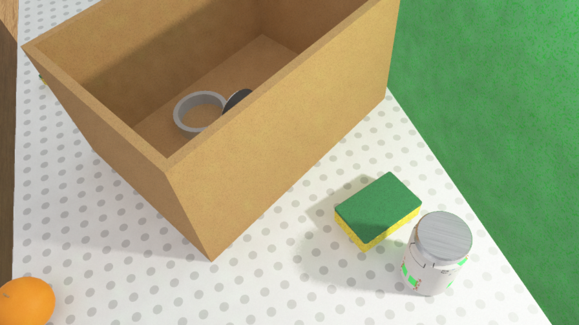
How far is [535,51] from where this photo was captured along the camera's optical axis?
699 mm

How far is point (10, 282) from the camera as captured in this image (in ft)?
1.800

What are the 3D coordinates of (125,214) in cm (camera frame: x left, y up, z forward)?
(24.5, -7.8, 66.5)

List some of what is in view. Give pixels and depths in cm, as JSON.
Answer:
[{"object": "sponge", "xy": [377, 211], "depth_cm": 60.2}, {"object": "jar", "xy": [435, 253], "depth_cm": 48.1}]

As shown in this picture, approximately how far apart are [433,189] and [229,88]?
1.287 ft

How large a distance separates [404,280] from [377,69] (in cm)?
31.3

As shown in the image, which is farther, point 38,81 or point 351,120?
point 38,81

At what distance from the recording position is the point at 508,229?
3.024 ft

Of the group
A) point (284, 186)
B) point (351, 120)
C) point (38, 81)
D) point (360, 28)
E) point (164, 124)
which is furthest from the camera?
point (38, 81)

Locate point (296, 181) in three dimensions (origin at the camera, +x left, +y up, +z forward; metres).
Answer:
(-0.010, -0.029, 0.677)

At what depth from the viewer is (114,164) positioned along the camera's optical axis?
66.0 centimetres

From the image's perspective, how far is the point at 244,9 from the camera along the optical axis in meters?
0.810

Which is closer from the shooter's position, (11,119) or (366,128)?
(366,128)

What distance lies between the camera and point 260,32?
2.878ft

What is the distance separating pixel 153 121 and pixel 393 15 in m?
0.429

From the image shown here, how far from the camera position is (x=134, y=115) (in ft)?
2.455

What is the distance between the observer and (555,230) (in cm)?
78.5

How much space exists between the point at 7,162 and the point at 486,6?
3.704 ft
